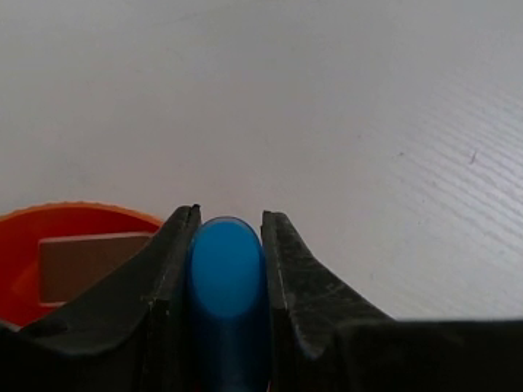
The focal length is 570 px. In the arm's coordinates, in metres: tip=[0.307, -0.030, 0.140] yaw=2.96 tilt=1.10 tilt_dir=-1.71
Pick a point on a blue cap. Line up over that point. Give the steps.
Blue cap: pixel (229, 305)
Where the gripper would land: (266, 248)
Offset right in the picture ≈ 0.005 m (as if seen from straight overhead; perspective puts the point's pixel left of the landing spot)
Offset up in the picture ≈ -0.019 m
Picture right, in the arm's axes = (cos(yaw), sin(yaw)) = (cos(2.96), sin(2.96)) = (-0.984, 0.181)
Picture up, in the arm's axes = (-sin(yaw), cos(yaw)) = (-0.181, -0.984)
Move = offset right × picture right + offset up × picture up = 0.005 × (-0.984, 0.181) + (-0.019) × (-0.181, -0.984) = (-0.001, 0.020) m
Goal = tip + move = (0.307, -0.030) + (-0.001, 0.020) = (0.306, -0.010) m
Length of the move = √((-0.001)² + 0.020²) = 0.02002 m
Lined up before the move (within 0.02 m)? 0.02002 ≥ 0.02, so no
